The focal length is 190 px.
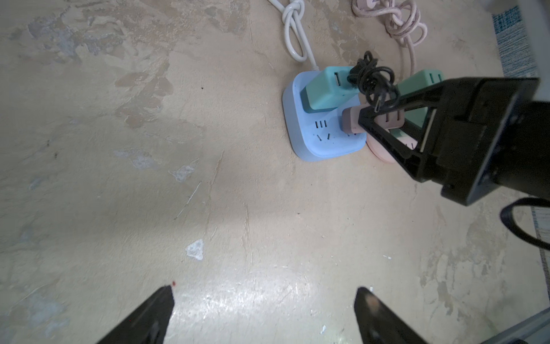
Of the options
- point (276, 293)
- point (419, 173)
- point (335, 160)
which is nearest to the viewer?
point (419, 173)

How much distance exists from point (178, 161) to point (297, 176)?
5.28 inches

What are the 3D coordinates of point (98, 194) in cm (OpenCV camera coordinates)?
(-14.3, 2.3, 16.5)

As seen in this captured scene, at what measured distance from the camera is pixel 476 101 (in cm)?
10.5

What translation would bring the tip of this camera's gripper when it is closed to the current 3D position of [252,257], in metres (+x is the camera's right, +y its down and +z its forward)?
(-0.012, 0.039, 0.109)

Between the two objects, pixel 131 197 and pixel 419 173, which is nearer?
pixel 419 173

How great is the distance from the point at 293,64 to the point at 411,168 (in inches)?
7.31

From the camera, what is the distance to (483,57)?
1.529 feet

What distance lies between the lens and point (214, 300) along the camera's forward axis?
0.185 meters

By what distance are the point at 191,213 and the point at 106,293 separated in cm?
8.5

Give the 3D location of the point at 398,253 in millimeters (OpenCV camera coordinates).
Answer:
(193, 117, 276)

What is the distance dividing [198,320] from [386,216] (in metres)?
0.267

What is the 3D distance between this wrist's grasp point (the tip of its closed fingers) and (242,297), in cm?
12.6

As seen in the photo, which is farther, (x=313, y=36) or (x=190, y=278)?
(x=313, y=36)

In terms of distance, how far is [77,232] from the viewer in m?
0.157

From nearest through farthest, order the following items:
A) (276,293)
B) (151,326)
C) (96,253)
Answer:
1. (151,326)
2. (96,253)
3. (276,293)

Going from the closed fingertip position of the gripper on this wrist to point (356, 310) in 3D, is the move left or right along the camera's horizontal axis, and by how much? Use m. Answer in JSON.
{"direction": "right", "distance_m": 0.044}

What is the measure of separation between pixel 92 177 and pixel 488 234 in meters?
0.617

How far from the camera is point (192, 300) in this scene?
0.178 metres

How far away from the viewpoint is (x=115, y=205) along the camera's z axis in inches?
6.63

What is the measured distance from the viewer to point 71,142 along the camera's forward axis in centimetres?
16.4

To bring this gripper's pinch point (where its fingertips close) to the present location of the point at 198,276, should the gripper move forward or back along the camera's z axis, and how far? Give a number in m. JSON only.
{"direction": "forward", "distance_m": 0.089}

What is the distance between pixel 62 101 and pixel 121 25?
88 millimetres

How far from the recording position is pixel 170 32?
0.207m

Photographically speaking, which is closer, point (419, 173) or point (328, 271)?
point (419, 173)

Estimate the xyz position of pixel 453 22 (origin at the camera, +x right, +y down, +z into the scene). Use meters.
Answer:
(0.430, -0.304, 0.436)

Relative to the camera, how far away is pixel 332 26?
0.965 ft
